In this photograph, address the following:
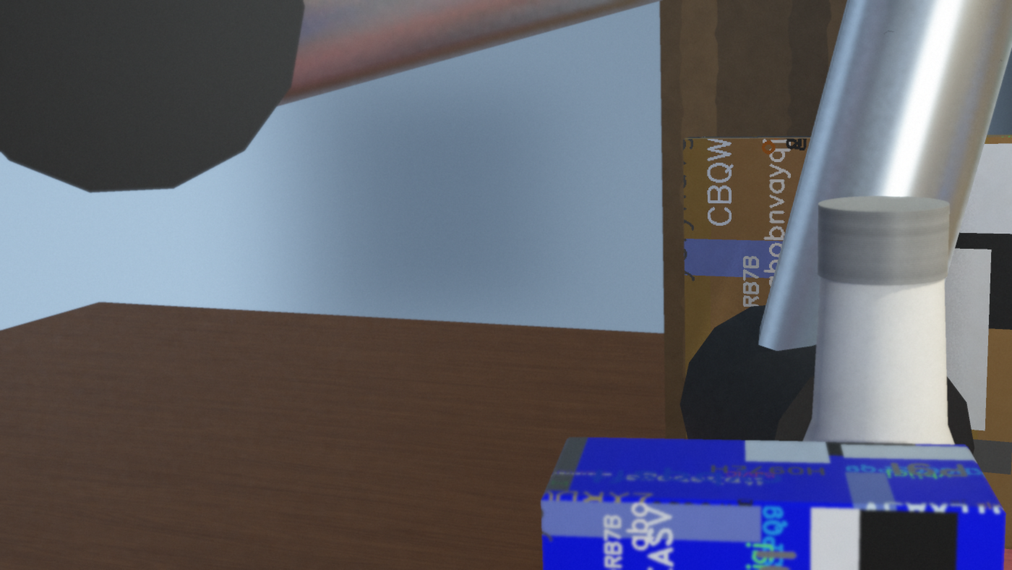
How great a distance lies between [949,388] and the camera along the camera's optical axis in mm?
466

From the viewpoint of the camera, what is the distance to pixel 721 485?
9.89 inches

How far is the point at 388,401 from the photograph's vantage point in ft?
14.110

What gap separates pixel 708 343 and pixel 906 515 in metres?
0.298

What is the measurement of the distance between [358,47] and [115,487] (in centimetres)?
342.4

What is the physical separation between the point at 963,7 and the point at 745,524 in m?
0.285

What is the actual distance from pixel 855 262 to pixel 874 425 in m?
0.039

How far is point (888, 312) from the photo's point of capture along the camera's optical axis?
0.292m

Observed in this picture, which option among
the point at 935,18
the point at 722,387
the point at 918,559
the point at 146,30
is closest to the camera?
the point at 918,559

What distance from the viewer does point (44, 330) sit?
18.599 ft

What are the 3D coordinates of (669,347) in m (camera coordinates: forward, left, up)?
(3.632, -0.470, -0.179)

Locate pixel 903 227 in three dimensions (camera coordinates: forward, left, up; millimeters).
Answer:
(288, -90, 13)

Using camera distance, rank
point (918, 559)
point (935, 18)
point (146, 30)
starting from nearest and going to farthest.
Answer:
point (918, 559) < point (146, 30) < point (935, 18)

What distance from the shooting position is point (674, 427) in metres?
3.670

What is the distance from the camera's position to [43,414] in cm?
429.6

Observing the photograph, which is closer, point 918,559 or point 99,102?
point 918,559

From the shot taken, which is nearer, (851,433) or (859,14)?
(851,433)

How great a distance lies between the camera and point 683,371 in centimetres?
362.9

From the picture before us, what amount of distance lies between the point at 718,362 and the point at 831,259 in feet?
0.726

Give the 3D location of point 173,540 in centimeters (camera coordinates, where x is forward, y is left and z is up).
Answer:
(312.7, 82.2, -63.1)

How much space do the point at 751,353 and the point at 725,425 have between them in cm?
3.0

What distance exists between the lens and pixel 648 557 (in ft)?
0.810
